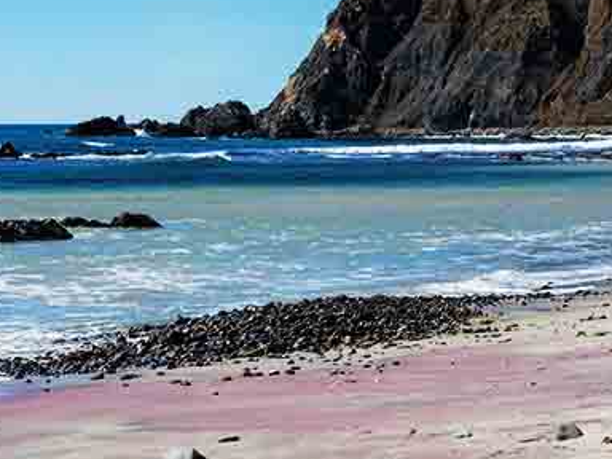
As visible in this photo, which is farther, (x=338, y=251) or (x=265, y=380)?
(x=338, y=251)

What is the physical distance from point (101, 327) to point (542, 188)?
3923 centimetres

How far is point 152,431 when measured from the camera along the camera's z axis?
36.6 ft

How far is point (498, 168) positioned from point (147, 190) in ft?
75.3

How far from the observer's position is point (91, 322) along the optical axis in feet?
63.4

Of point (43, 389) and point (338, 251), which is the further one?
point (338, 251)

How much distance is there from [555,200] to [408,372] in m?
35.4

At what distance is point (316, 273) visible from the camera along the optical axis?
26.0m

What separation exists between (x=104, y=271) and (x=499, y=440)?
18.0 metres

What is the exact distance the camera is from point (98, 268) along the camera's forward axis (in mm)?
27261

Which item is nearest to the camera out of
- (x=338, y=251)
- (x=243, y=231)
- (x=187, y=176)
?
(x=338, y=251)

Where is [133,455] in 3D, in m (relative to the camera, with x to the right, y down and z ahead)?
(-1.31, 1.71, 10.06)

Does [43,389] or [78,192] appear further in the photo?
[78,192]

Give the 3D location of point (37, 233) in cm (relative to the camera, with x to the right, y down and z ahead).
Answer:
(-711, 10, 3507)

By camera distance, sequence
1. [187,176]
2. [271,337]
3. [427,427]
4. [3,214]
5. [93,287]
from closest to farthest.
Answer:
[427,427]
[271,337]
[93,287]
[3,214]
[187,176]

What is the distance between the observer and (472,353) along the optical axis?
1476cm

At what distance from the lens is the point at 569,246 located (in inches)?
1197

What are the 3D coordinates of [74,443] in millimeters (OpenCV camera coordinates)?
(-1867, 1729, 10658)

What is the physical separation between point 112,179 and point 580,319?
60.8 m

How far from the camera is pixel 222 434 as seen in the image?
10.7 meters

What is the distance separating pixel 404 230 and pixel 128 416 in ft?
81.2

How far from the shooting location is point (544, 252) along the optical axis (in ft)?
95.3

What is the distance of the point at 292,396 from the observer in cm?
1260
